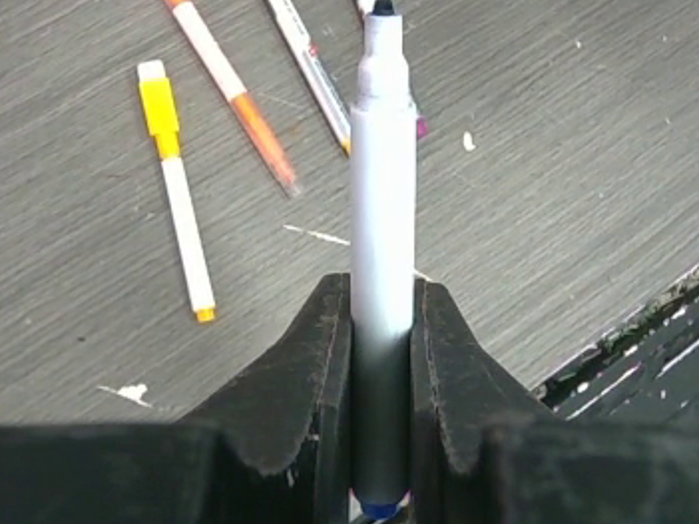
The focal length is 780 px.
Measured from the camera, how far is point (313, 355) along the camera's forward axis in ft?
0.343

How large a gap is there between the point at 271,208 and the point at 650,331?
195 mm

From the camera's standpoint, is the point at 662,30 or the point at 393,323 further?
the point at 662,30

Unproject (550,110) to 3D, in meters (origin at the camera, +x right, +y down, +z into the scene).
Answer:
(0.100, -0.075, 0.378)

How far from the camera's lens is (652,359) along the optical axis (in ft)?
1.246

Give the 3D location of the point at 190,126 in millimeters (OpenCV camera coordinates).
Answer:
(-71, -61, 350)

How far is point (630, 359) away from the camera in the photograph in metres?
0.378

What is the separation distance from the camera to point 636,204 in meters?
0.383

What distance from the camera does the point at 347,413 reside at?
0.116m

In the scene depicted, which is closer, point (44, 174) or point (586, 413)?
point (44, 174)

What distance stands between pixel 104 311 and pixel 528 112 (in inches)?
8.57

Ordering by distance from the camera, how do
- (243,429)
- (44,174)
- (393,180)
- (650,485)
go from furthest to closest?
(44,174), (393,180), (243,429), (650,485)

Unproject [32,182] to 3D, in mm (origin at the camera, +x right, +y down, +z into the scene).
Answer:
(-136, -35, 339)

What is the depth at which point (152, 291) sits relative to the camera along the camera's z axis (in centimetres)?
34.4

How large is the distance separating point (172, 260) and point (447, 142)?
138 millimetres

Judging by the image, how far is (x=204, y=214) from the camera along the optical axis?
350 mm

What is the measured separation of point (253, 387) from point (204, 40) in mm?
282

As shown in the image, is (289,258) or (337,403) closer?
(337,403)

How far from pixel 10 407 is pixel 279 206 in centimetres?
14.0

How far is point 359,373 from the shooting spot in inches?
4.56

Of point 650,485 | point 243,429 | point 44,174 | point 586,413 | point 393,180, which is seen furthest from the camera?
point 586,413

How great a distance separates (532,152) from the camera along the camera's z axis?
14.80 inches

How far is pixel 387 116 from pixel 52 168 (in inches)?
10.87
